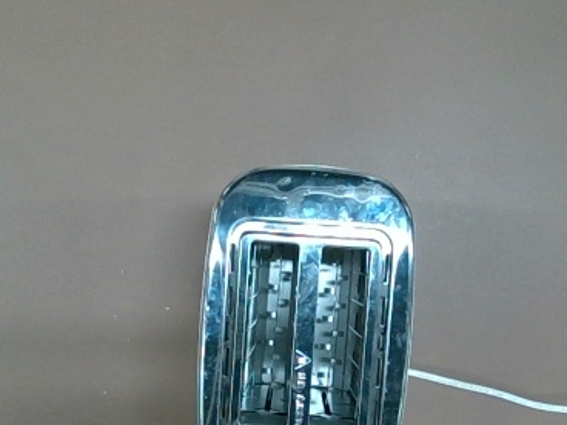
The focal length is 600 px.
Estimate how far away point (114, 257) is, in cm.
61.6
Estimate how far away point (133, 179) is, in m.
0.61
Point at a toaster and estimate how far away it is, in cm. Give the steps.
Location: (304, 331)
Edges: (201, 329), (410, 341)
Size in the image = √((410 − 201)² + (341 − 329)²) = 209 px
Real size ≈ 15.5 cm
Depth = focal length × real size ÷ size in the image = 600 × 15.5 ÷ 209 = 44.5 cm
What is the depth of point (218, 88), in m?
0.61
